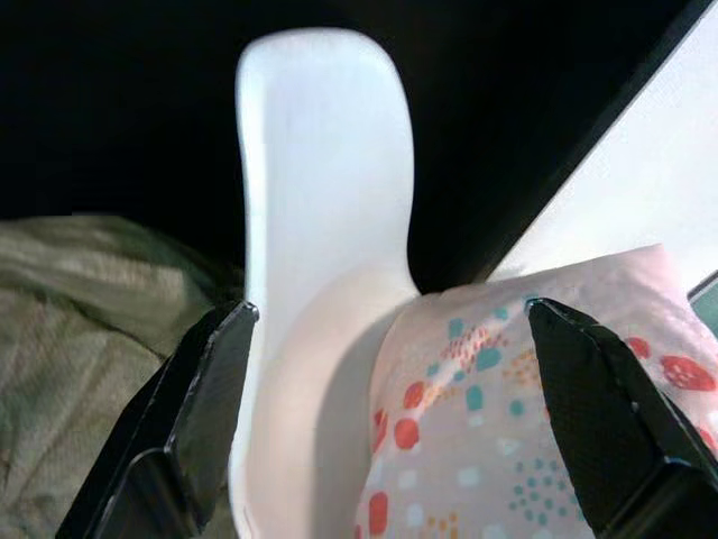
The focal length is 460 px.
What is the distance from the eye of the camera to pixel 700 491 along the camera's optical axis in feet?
0.226

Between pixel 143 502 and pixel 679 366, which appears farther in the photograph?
pixel 679 366

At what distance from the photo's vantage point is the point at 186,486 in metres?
0.073

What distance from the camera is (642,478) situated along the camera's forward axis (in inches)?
2.79

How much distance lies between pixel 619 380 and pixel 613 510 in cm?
2.2

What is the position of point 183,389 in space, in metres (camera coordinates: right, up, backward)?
(-0.029, -0.020, -0.076)

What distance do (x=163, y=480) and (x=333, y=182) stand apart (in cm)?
40.3

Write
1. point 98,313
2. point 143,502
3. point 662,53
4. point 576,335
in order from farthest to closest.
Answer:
point 662,53 > point 98,313 > point 576,335 > point 143,502

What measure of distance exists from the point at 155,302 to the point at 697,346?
434mm

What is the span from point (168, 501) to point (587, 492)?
0.073m

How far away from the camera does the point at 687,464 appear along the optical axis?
66 mm

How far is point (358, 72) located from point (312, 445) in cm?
38.9

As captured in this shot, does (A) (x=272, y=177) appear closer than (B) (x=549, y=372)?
No

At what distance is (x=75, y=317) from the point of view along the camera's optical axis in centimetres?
32.2

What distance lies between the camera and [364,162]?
1.572ft

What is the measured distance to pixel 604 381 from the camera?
8.3 cm

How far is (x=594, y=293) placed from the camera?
0.465 meters

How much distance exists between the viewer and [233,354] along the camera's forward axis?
0.093 m

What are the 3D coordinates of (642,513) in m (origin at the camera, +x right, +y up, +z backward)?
(0.045, -0.039, -0.073)

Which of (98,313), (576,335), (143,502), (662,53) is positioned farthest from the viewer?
(662,53)

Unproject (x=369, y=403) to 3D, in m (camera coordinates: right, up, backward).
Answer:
(0.011, -0.179, -0.606)

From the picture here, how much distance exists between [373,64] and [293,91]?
10.5 centimetres

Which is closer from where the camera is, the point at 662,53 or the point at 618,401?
the point at 618,401
